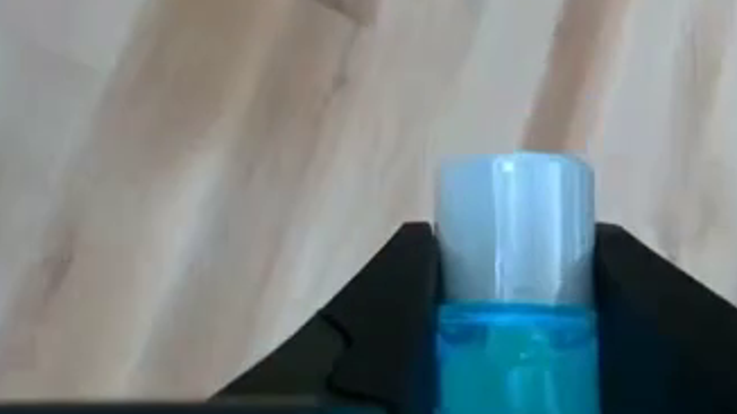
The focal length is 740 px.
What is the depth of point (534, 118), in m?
0.349
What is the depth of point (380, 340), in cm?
6.9
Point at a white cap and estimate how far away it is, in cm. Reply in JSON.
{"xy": [514, 197], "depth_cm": 9.3}
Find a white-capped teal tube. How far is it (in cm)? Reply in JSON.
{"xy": [518, 399], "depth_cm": 8.7}
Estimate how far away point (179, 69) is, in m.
0.254
